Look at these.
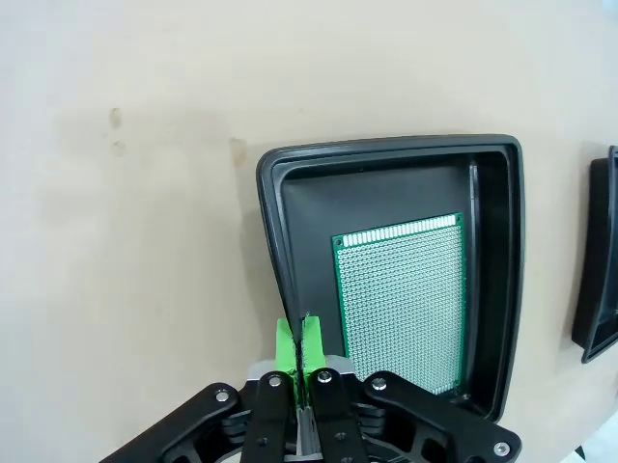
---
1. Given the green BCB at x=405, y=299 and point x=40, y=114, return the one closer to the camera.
point x=40, y=114
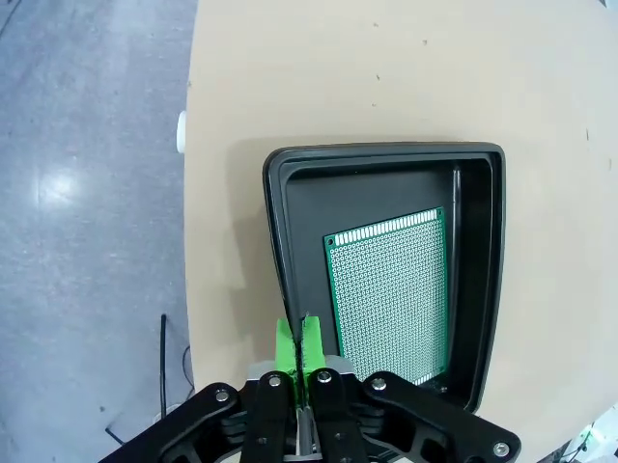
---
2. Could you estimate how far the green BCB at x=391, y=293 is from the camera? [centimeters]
19.1
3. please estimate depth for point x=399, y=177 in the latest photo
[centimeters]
17.8
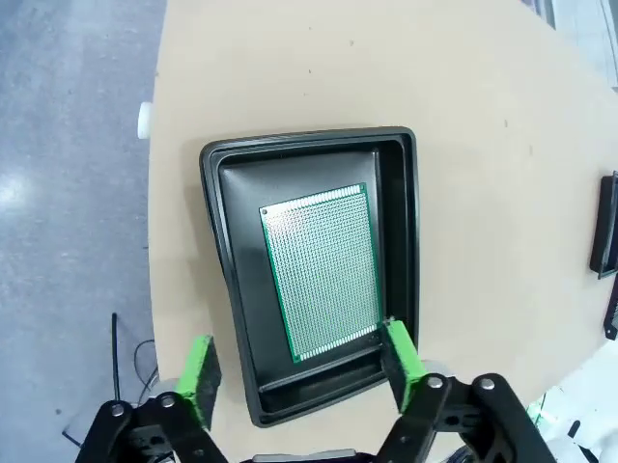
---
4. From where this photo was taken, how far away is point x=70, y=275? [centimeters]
92.2
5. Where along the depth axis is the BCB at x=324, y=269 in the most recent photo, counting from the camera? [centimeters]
24.8
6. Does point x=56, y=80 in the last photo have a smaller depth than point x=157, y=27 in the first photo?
No
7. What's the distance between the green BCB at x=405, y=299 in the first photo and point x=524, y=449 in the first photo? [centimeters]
27.7
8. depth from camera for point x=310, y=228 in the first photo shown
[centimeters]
16.2
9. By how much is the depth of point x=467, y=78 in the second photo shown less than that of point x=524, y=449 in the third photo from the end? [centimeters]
8.1
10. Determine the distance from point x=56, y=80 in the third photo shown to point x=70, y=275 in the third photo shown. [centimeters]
61.6
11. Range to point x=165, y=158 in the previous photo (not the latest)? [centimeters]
96.7
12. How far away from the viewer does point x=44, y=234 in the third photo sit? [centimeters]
86.7
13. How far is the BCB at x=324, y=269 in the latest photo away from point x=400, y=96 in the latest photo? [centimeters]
14.3
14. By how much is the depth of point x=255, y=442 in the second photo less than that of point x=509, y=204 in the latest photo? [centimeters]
25.2
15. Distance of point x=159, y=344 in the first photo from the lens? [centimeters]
15.6
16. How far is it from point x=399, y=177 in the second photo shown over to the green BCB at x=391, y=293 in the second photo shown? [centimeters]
6.4
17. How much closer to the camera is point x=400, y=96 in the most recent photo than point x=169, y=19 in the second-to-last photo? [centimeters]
62.9
